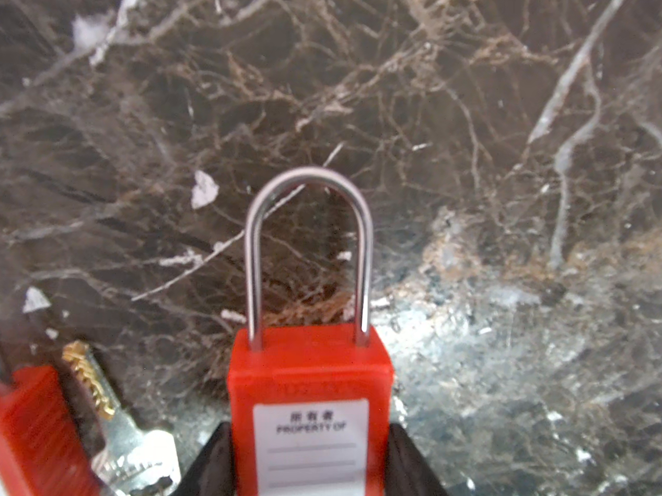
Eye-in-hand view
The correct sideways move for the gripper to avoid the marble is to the left.
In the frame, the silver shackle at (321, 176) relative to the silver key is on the right.
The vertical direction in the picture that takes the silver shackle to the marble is up.
